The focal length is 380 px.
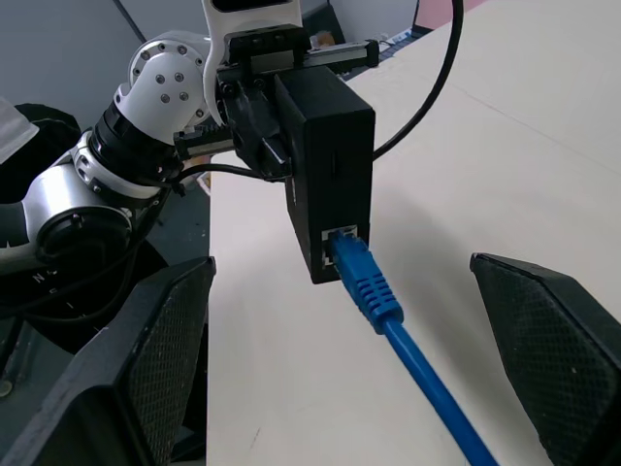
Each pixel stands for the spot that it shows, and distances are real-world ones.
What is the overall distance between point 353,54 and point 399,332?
0.12m

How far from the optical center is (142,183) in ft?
0.86

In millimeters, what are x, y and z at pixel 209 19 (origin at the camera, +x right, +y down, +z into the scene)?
(-39, -87, 156)

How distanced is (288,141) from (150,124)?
0.14m

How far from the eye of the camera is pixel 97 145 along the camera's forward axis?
0.804 feet

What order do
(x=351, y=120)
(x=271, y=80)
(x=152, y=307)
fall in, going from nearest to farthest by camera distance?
(x=152, y=307) → (x=351, y=120) → (x=271, y=80)

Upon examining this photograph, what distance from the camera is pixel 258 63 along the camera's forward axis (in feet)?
0.52

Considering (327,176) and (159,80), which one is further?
(159,80)

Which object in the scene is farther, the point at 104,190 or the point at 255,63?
the point at 104,190

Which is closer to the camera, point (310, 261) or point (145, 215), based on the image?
point (310, 261)

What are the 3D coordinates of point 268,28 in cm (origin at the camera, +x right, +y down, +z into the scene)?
(-1.5, -8.6, 16.2)

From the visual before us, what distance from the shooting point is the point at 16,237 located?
0.26 m

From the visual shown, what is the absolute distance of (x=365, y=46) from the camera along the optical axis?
167 mm

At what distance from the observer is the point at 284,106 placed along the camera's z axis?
0.13 m

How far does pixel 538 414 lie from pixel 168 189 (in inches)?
10.85

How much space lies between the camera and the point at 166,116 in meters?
0.23

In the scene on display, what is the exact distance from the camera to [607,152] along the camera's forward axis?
1.021 ft

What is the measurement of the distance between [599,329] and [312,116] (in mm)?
82

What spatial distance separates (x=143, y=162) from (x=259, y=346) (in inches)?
6.75

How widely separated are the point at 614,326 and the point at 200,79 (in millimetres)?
227

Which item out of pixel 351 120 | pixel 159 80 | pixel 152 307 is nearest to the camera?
pixel 152 307

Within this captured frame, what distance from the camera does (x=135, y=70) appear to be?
0.22 meters

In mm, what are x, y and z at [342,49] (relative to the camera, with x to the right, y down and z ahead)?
(17, -80, 168)
